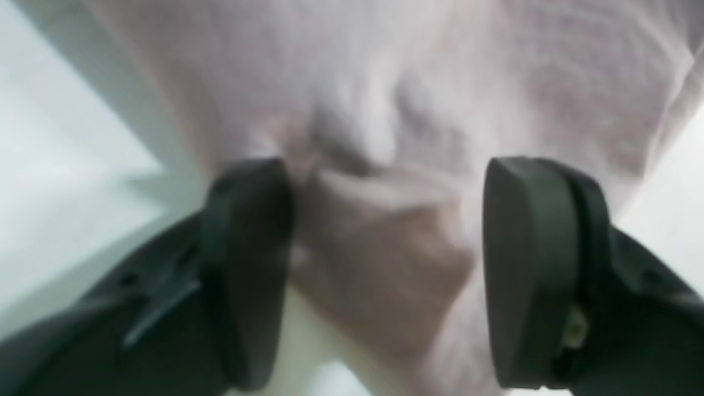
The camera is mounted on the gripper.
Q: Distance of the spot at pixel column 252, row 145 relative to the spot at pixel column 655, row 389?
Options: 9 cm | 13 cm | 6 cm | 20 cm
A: 9 cm
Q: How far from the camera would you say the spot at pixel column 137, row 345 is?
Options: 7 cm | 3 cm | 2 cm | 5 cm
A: 7 cm
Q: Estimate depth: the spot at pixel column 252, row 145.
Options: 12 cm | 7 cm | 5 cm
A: 12 cm
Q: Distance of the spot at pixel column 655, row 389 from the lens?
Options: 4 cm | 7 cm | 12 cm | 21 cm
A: 7 cm
